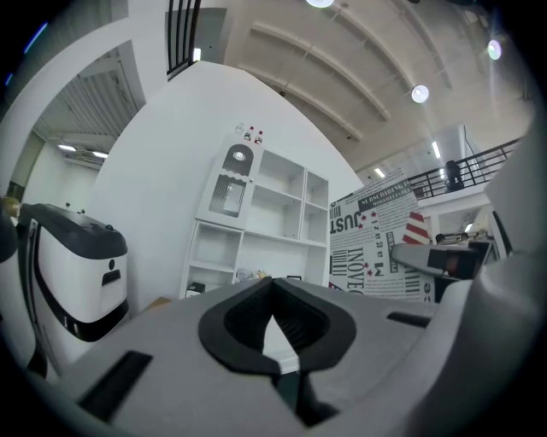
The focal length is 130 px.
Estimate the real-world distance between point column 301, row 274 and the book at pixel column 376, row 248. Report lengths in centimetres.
roughly 109.6 centimetres
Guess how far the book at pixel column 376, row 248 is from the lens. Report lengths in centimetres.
The depth is 16.2 centimetres.
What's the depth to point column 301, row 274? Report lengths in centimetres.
Estimated at 113.4 centimetres.
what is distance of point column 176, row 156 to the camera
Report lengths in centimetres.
86.0 centimetres or so.
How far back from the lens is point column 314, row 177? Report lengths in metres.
About 1.171 metres from the camera.
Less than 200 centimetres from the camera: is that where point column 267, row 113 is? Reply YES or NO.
YES.
